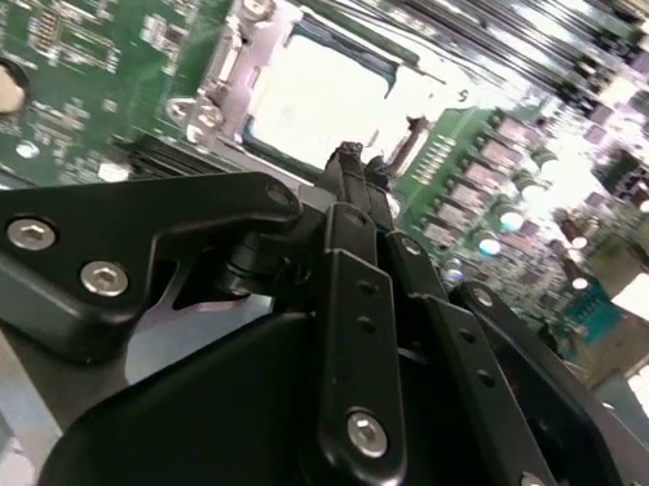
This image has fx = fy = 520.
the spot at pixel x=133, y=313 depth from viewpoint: 6.9 centimeters
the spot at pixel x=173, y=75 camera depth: 19.0 centimeters
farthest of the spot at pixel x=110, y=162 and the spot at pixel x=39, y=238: the spot at pixel x=110, y=162
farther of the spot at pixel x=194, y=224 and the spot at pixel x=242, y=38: the spot at pixel x=242, y=38
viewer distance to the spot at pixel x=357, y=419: 6.5 centimeters
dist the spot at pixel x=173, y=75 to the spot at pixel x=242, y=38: 3.2 centimeters
